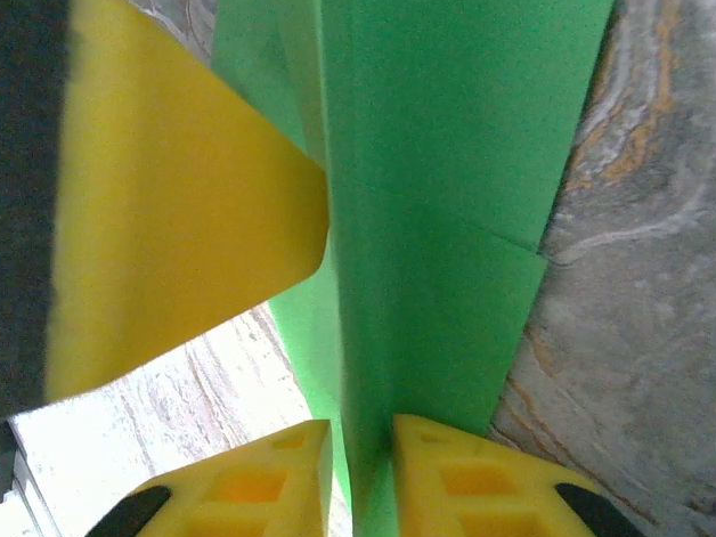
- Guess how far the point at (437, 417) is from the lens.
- 8.8 cm
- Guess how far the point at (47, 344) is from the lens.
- 3.7 cm
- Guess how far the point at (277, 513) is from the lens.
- 5.7 cm
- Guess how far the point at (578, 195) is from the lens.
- 6.9 cm
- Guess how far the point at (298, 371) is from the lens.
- 11.2 cm
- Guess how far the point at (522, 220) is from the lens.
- 7.4 cm
